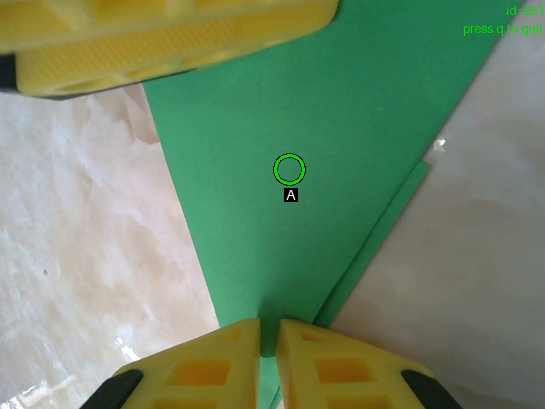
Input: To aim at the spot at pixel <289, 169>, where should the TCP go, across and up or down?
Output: right by 0 centimeters, up by 5 centimeters
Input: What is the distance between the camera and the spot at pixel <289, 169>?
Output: 8 centimeters
